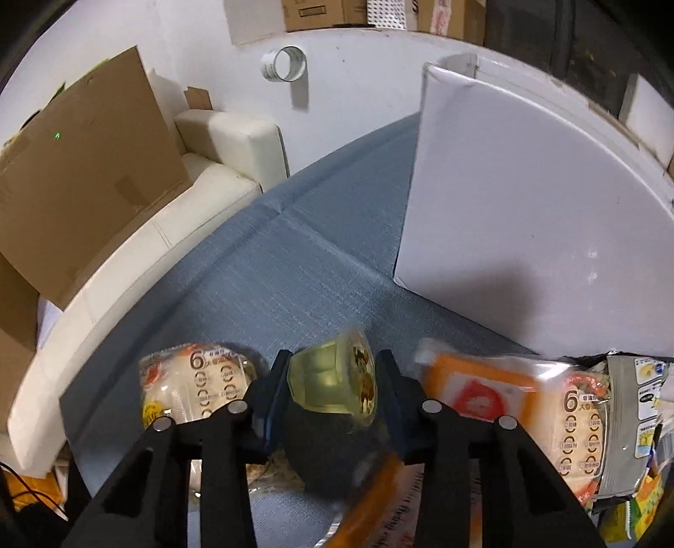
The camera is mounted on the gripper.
Check: the spot at pixel <519, 202> nearer than 0.05m to camera? -> Nope
Check: the spot at pixel <266, 353> nearer than 0.09m to camera? -> Nope
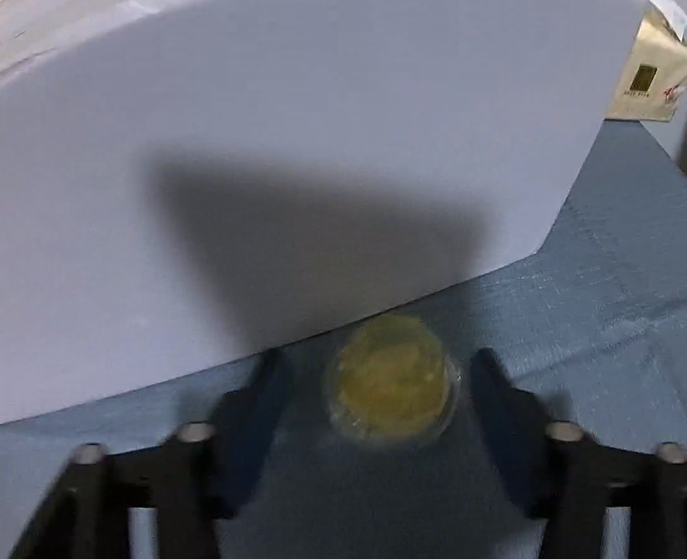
Check: the spot at pixel <484, 183> nearer than 0.2m to camera? -> Yep
Check: the spot at pixel <493, 245> nearer than 0.2m to camera? -> Yep
